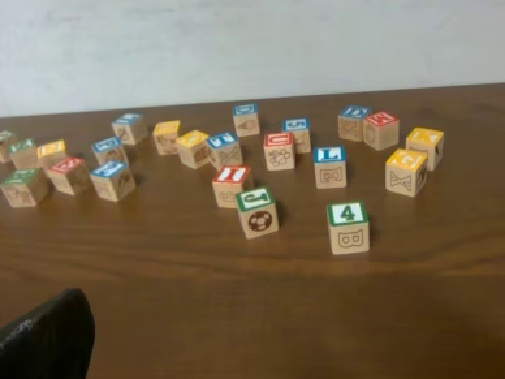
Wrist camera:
(1) How much distance separates the camera from the pale block at pixel 408,160? Roughly is fine.
Solution: Roughly 15 in from the viewpoint.
(2) Is the pale block at pixel 408,160's width under 0.8 in?
Solution: no
